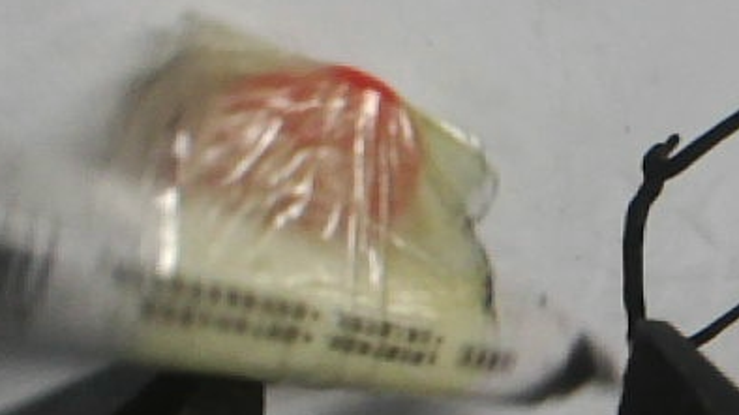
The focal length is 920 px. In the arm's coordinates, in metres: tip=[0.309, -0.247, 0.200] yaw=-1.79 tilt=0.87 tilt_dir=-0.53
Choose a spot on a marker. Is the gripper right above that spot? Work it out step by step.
Marker: at (312, 290)
Where the gripper would land: (439, 381)
Gap right in the image ≈ -0.022 m
Gap up in the image ≈ 0.004 m
Image right, in the arm's axes = (cos(yaw), sin(yaw)) = (cos(-1.79), sin(-1.79)) = (-0.217, -0.976)
Image up, in the arm's axes = (-sin(yaw), cos(yaw)) = (0.976, -0.217)
Move = gap right × image right + gap up × image up = -0.022 × (-0.217, -0.976) + 0.004 × (0.976, -0.217) = (0.009, 0.021) m
Target = tip + move = (0.309, -0.247) + (0.009, 0.021) = (0.318, -0.226) m
Length of the move = √(0.009² + 0.021²) = 0.023 m
Lined up (within 0.02 m)? 0.023 ≥ 0.02, so no
